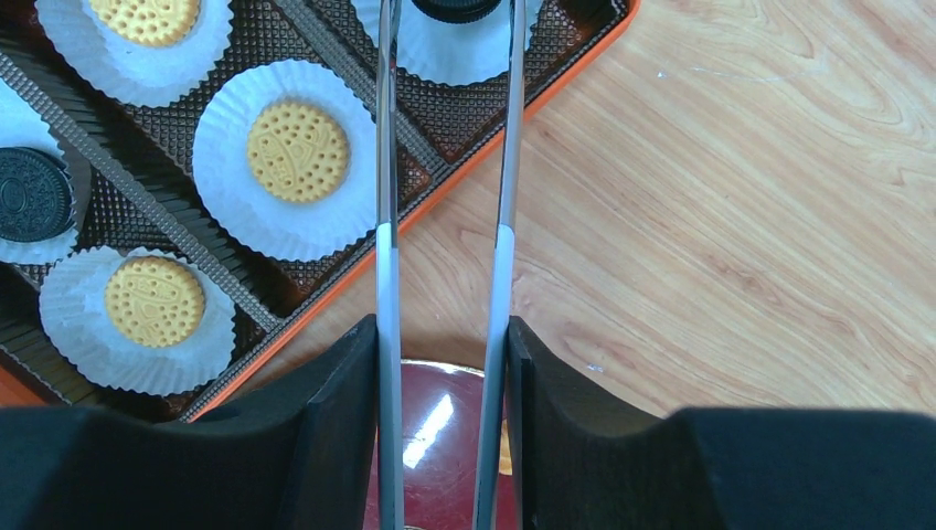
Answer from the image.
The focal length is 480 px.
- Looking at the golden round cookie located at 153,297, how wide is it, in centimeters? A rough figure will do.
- Best guess: 5 cm.
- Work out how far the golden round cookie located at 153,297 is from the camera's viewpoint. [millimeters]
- It's roughly 242 mm from the lens.
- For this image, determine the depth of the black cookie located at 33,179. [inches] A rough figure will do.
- The depth is 9 in.
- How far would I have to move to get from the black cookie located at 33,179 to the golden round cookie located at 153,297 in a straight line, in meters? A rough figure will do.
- Around 0.08 m, point to point.
